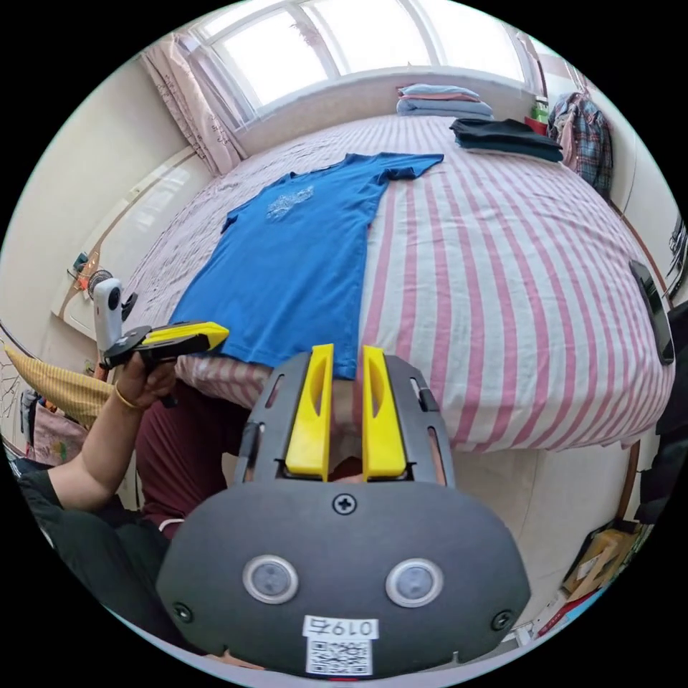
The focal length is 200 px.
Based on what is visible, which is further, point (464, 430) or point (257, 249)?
point (257, 249)

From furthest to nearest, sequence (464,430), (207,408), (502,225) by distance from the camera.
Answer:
(207,408) > (502,225) > (464,430)

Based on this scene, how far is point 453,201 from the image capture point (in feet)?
1.11

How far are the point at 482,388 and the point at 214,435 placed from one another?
787mm

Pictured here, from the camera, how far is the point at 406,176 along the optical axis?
1.378ft

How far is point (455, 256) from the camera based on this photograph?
0.28m

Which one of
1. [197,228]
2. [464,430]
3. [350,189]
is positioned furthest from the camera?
[197,228]

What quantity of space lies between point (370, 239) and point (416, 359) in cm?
25.2

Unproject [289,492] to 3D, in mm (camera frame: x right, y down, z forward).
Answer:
(-16, 41, 47)

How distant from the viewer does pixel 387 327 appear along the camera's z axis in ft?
0.87

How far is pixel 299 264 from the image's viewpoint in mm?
378

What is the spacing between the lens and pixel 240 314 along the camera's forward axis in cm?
37.1

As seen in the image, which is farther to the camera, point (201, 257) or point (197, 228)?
point (197, 228)

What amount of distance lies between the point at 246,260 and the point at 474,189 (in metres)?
0.61

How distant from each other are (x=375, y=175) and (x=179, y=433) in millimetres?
952

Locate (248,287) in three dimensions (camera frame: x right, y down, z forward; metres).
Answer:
(-0.220, -0.137, 0.404)

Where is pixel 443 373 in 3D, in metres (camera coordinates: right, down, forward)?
(0.119, 0.030, 0.228)

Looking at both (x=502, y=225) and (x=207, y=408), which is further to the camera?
(x=207, y=408)

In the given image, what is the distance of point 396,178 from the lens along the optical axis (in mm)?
430

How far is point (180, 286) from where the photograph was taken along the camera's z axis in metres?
0.62

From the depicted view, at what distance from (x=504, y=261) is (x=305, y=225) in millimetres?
440

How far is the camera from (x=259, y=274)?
0.41m

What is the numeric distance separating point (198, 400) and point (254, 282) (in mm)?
477
